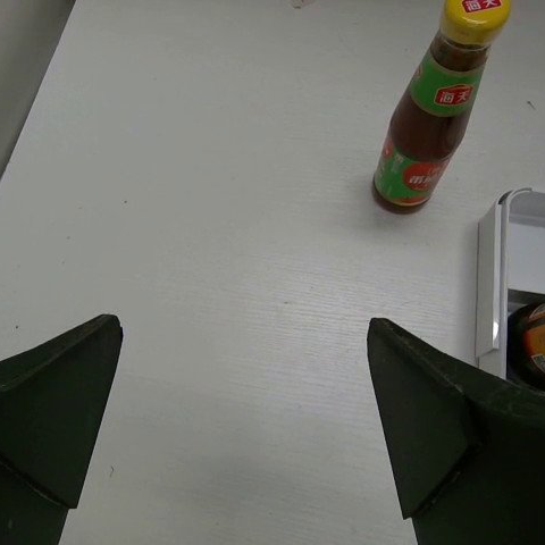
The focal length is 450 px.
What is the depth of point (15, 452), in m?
0.089
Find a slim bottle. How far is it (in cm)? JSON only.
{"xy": [428, 124], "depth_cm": 29.4}
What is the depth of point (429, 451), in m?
0.094
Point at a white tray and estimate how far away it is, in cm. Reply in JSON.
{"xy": [542, 241], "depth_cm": 37.1}
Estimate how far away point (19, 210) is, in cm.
43.3
